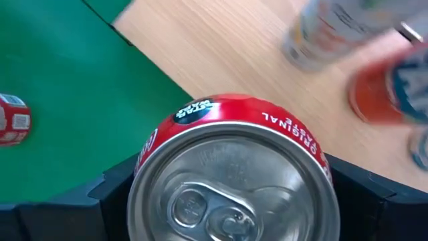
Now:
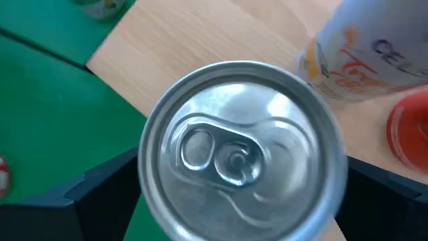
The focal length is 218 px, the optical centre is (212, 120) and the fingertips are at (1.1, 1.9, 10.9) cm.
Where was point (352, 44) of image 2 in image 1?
[322, 11]
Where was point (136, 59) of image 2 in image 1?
[158, 23]
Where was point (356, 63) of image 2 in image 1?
[325, 25]
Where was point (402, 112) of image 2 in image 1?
[359, 77]
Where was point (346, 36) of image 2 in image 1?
[319, 6]
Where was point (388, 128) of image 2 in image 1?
[348, 90]
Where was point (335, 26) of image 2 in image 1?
[313, 1]
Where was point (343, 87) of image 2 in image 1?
[316, 45]
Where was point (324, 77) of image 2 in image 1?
[304, 40]
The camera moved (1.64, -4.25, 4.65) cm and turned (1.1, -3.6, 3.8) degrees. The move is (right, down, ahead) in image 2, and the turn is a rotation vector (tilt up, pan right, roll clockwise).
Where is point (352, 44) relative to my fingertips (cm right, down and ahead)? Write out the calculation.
Same point in image 1: (322, 11)
Lens distortion: small
Corrected for the turn = (322, 11) rotated by (-1.1, 3.6, -3.8) degrees = (331, 5)
Disparity in y = 5 − 44 = -39 px
Pixels from centre = 5 − 120 = -115 px
Depth = (focal length × move down − pixels from centre × move ahead) / disparity = (218 × (-4.25) − (-115) × 4.65) / (-39) = (-926.5 − (-534.75)) / (-39) = -391.75 / (-39) = 10.0 cm
Right of the camera = (x − centre x) × depth / focal length = (352 − 212) × 10.0 / 218 = 6.4 cm
Down from the camera = (y − centre y) × depth / focal length = (44 − 120) × 10.0 / 218 = -3.5 cm
Offset = (right, down, depth) − fingertips = (6.4, -3.5, 10.0) − (1.1, 1.9, 10.9) = (5.3, -5.4, -0.9) cm
Between the fingers? no
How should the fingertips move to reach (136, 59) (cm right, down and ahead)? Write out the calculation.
Same point in image 1: (158, 23)
Lens distortion: small
Corrected for the turn = (158, 23) rotated by (-1.1, 3.6, -3.8) degrees = (167, 33)
Disparity in x = 167 − 136 = 31 px
Pixels from centre = 167 − 212 = -45 px
Depth = (focal length × move right − pixels from centre × move ahead) / disparity = (218 × 1.64 − (-45) × 4.65) / 31 = (357.52 − (-209.25)) / 31 = 566.77 / 31 = 18.3 cm
Right of the camera = (x − centre x) × depth / focal length = (136 − 212) × 18.3 / 218 = -6.4 cm
Down from the camera = (y − centre y) × depth / focal length = (59 − 120) × 18.3 / 218 = -5.1 cm
Offset = (right, down, depth) − fingertips = (-6.4, -5.1, 18.3) − (1.1, 1.9, 10.9) = (-7.5, -7.0, 7.4) cm
Between the fingers? no
